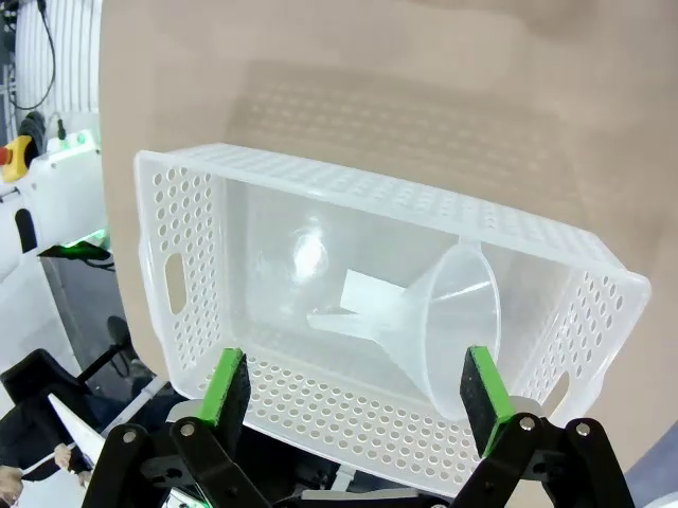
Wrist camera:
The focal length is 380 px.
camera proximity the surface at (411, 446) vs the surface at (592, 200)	The surface at (592, 200)
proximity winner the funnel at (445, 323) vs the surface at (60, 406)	The funnel at (445, 323)
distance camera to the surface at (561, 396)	26 cm
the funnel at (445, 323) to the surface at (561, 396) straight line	12 cm
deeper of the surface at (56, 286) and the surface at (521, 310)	The surface at (56, 286)
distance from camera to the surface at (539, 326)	24 cm
